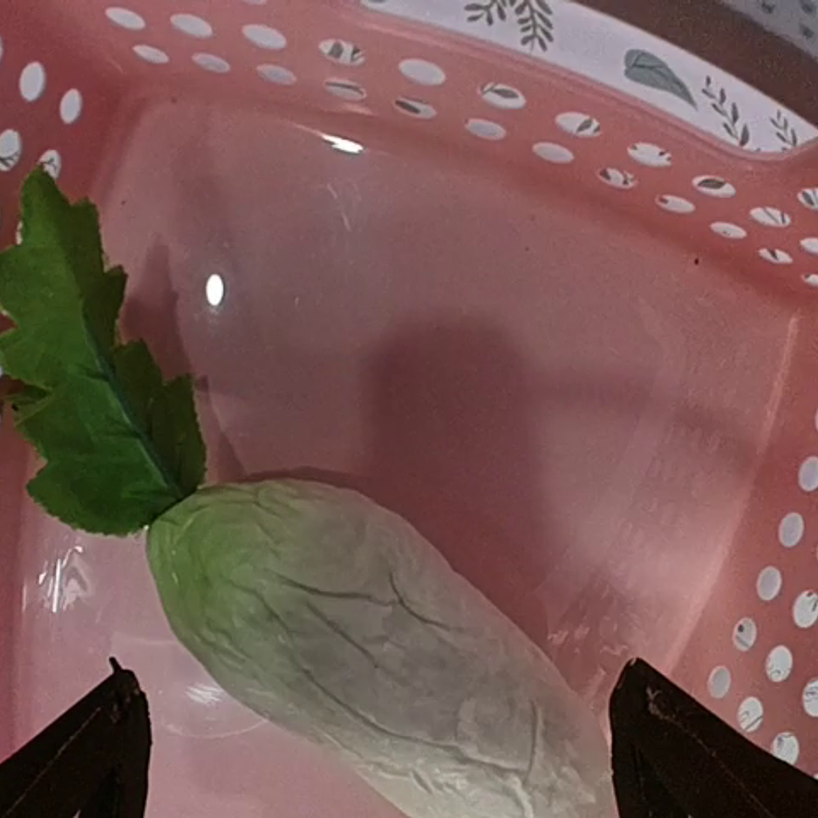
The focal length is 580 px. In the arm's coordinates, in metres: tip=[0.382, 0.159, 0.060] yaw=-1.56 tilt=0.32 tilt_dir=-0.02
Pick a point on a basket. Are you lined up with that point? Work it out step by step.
Basket: pixel (786, 426)
Spot straight below the gripper: (378, 702)
Offset right in the picture ≈ 0.110 m
Offset up in the picture ≈ 0.039 m
Picture right, in the arm's axes = (cos(yaw), sin(yaw)) = (cos(-1.56), sin(-1.56)) = (0.011, -1.000)
Picture up, in the arm's axes = (-sin(yaw), cos(yaw)) = (1.000, 0.011)
Move = offset right × picture right + offset up × picture up = 0.110 × (0.011, -1.000) + 0.039 × (1.000, 0.011) = (0.040, -0.110) m
Goal = tip + move = (0.382, 0.159) + (0.040, -0.110) = (0.422, 0.049) m
Length of the move = √(0.040² + (-0.110)²) = 0.117 m
Lined up (within 0.02 m)? 0.117 ≥ 0.02, so no
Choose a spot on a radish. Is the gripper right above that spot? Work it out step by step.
Radish: pixel (368, 648)
Spot straight below the gripper: (378, 702)
Offset right in the picture ≈ -0.002 m
Offset up in the picture ≈ 0.010 m
Picture right, in the arm's axes = (cos(yaw), sin(yaw)) = (cos(-1.56), sin(-1.56)) = (0.011, -1.000)
Picture up, in the arm's axes = (-sin(yaw), cos(yaw)) = (1.000, 0.011)
Move = offset right × picture right + offset up × picture up = -0.002 × (0.011, -1.000) + 0.010 × (1.000, 0.011) = (0.010, 0.002) m
Goal = tip + move = (0.382, 0.159) + (0.010, 0.002) = (0.392, 0.161) m
Length of the move = √(0.010² + 0.002²) = 0.010 m
Lined up (within 0.02 m)? 0.010 < 0.02, so yes
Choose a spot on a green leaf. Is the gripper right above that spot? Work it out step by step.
Green leaf: pixel (96, 392)
Spot straight below the gripper: (378, 702)
Offset right in the picture ≈ -0.047 m
Offset up in the picture ≈ 0.056 m
Picture right, in the arm's axes = (cos(yaw), sin(yaw)) = (cos(-1.56), sin(-1.56)) = (0.011, -1.000)
Picture up, in the arm's axes = (-sin(yaw), cos(yaw)) = (1.000, 0.011)
Move = offset right × picture right + offset up × picture up = -0.047 × (0.011, -1.000) + 0.056 × (1.000, 0.011) = (0.055, 0.048) m
Goal = tip + move = (0.382, 0.159) + (0.055, 0.048) = (0.437, 0.207) m
Length of the move = √(0.055² + 0.048²) = 0.073 m
Lined up (within 0.02 m)? 0.073 ≥ 0.02, so no
